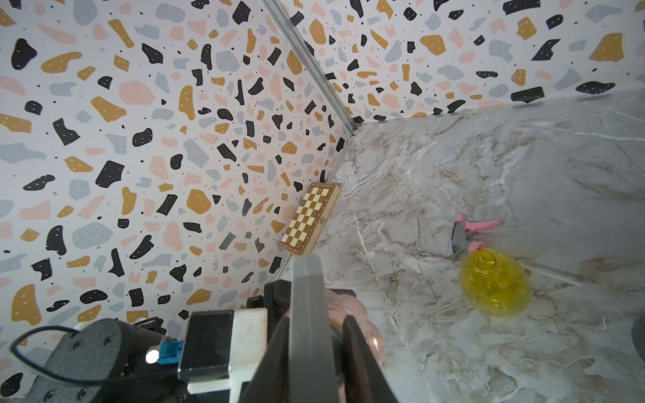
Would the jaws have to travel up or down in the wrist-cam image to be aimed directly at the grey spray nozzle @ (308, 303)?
up

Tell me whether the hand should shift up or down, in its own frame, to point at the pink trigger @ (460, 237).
down

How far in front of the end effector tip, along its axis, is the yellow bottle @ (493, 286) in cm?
roughly 16.4cm

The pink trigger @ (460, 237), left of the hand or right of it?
right

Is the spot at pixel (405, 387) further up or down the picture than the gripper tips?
down

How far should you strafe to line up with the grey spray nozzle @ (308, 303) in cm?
left 0.4cm

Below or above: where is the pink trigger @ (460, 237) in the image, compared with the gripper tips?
above

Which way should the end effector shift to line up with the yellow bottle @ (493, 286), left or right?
right

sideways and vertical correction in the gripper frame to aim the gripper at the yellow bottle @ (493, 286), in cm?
right 23.7cm, then down 14.6cm

